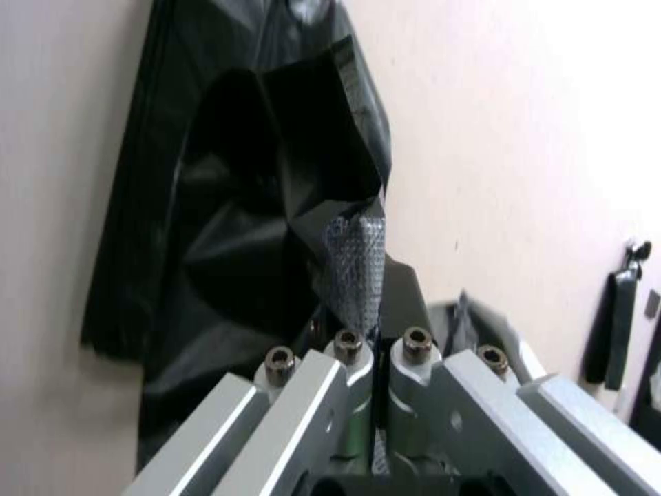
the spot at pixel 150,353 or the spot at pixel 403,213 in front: The spot at pixel 150,353.
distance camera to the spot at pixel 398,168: 20.8 inches.
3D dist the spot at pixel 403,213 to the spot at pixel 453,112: 6.5 inches.
